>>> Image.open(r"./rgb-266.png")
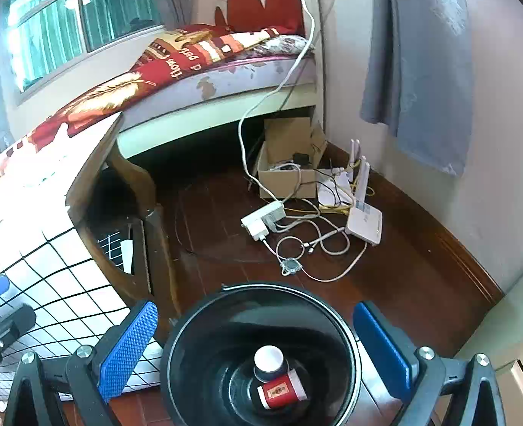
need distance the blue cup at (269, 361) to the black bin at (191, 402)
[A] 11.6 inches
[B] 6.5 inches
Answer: [B] 6.5 inches
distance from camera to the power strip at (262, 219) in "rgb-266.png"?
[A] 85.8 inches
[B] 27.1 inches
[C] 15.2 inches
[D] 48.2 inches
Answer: [B] 27.1 inches
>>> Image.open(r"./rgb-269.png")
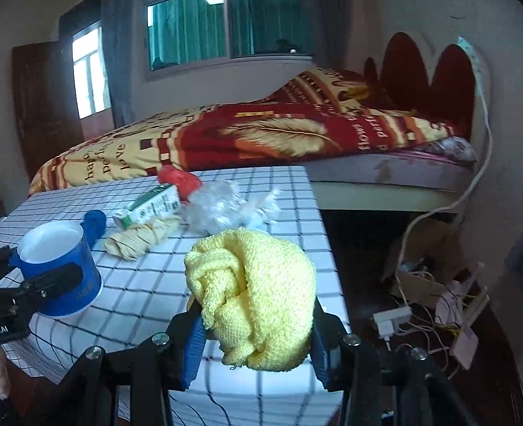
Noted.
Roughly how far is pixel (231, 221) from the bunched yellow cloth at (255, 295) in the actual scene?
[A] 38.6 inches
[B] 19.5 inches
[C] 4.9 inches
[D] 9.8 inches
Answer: [D] 9.8 inches
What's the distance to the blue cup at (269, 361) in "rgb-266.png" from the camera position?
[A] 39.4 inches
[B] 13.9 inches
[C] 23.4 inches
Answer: [B] 13.9 inches
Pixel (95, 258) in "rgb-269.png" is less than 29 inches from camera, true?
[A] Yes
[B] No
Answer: [A] Yes
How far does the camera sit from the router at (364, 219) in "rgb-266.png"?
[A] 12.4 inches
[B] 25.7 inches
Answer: [B] 25.7 inches
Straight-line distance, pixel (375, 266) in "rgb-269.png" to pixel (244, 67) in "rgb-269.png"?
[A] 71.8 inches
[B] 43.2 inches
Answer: [A] 71.8 inches
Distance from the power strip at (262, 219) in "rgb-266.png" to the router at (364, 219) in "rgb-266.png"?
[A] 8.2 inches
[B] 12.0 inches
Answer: [B] 12.0 inches
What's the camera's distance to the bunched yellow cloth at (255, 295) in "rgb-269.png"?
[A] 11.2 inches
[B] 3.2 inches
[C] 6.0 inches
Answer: [B] 3.2 inches
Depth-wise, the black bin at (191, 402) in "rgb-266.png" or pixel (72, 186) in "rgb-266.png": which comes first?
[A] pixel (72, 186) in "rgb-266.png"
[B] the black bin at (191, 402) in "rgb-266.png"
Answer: [A] pixel (72, 186) in "rgb-266.png"
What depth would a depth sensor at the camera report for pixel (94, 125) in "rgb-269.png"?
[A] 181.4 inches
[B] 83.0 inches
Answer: [B] 83.0 inches
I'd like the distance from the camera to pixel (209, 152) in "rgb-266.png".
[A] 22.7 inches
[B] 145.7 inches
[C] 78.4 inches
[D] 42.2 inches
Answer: [D] 42.2 inches
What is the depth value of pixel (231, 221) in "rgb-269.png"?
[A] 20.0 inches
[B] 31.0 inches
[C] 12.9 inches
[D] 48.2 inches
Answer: [C] 12.9 inches
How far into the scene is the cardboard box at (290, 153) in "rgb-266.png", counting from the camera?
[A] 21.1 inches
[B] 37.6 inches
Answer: [B] 37.6 inches
